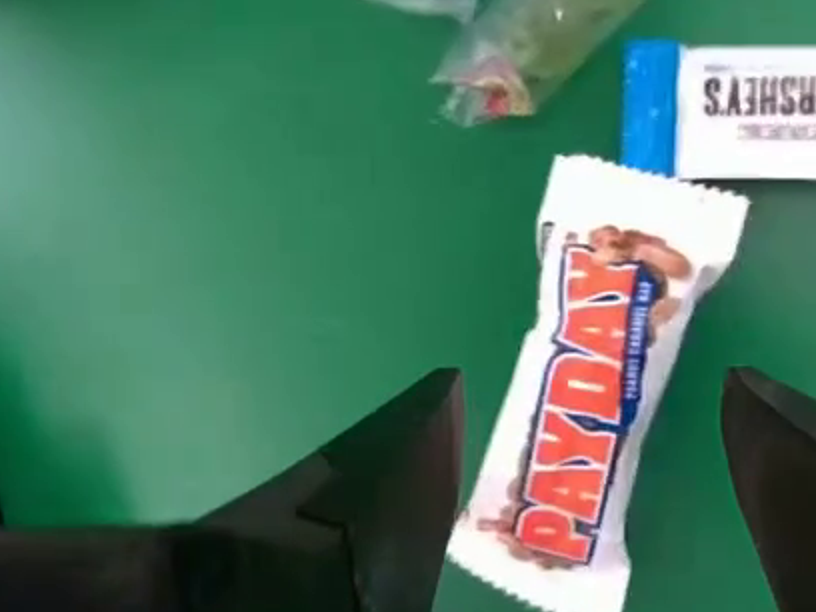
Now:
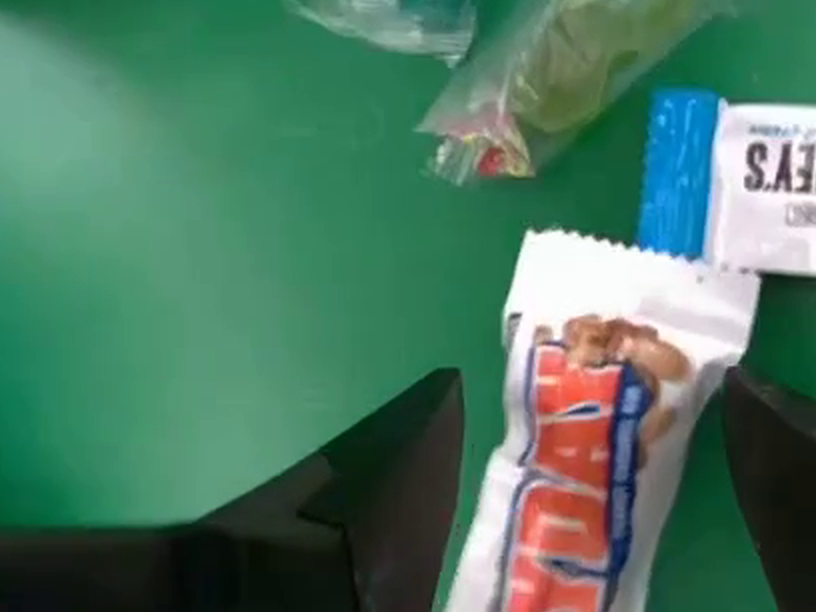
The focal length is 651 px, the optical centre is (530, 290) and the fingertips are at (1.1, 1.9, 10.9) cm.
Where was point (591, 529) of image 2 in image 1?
[608, 391]
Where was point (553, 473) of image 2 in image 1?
[579, 346]
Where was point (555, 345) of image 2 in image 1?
[582, 247]
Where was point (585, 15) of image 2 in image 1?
out of view
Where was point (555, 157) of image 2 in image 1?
[549, 97]
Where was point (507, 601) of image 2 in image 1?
[536, 449]
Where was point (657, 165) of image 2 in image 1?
[632, 100]
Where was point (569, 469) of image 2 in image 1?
[592, 343]
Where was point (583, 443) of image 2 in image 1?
[604, 323]
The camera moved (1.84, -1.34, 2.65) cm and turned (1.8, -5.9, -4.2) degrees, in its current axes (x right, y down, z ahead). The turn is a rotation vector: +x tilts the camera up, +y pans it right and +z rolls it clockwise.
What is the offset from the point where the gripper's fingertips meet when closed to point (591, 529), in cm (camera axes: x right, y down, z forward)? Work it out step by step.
Same point in image 1: (608, 391)
Lens distortion: small
Without the rotation = (608, 391) rotated by (-1.8, 5.9, 4.2) degrees = (669, 422)
Shift in y = 422 - 529 = -107 px
Pixels from centre = 422 - 290 = 132 px
Depth = (focal length * move down - pixels from centre * move ahead) / shift = (651 * (-1.34) - 132 * 2.65) / (-107) = (-872.34 - 349.8) / (-107) = -1222.14 / (-107) = 11.4 cm
Right of the camera = (x - centre x) * depth / focal length = (591 - 530) * 11.4 / 651 = 1.1 cm
Down from the camera = (y - centre y) * depth / focal length = (529 - 290) * 11.4 / 651 = 4.2 cm
Offset = (right, down, depth) - fingertips = (1.1, 4.2, 11.4) - (1.1, 1.9, 10.9) = (0.0, 2.3, 0.5) cm
Between the fingers? no
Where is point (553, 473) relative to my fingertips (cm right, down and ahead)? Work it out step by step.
Same point in image 1: (579, 346)
Lens distortion: small
Without the rotation = (579, 346) rotated by (-1.8, 5.9, 4.2) degrees = (642, 374)
Shift in y = 374 - 473 = -99 px
Pixels from centre = 374 - 290 = 84 px
Depth = (focal length * move down - pixels from centre * move ahead) / shift = (651 * (-1.34) - 84 * 2.65) / (-99) = (-872.34 - 222.6) / (-99) = -1094.94 / (-99) = 11.1 cm
Right of the camera = (x - centre x) * depth / focal length = (553 - 530) * 11.1 / 651 = 0.4 cm
Down from the camera = (y - centre y) * depth / focal length = (473 - 290) * 11.1 / 651 = 3.1 cm
Offset = (right, down, depth) - fingertips = (0.4, 3.1, 11.1) - (1.1, 1.9, 10.9) = (-0.7, 1.2, 0.2) cm
Between the fingers? maybe
